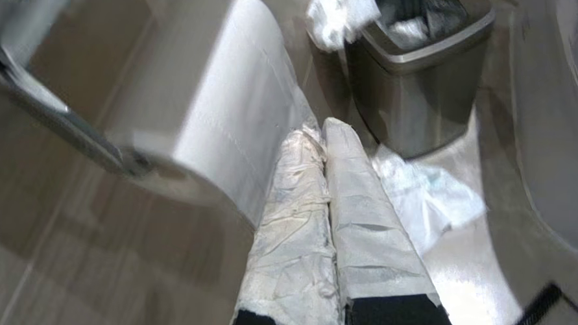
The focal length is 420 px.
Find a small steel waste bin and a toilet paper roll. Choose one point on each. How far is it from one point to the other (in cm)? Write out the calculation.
Small steel waste bin: pixel (415, 56), depth ≈ 57.4 cm
Toilet paper roll: pixel (207, 115), depth ≈ 19.7 cm
Difference in the image plane ≈ 25.1 cm
Depth difference = 57.4 − 19.7 = 37.7 cm
Straight-line distance = √(difference in the image plane² + depth difference²) = √(25.1² + 37.7²) = 45.3 cm
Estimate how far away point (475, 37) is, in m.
0.568
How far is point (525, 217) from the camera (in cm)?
72.5
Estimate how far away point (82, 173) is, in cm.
24.6
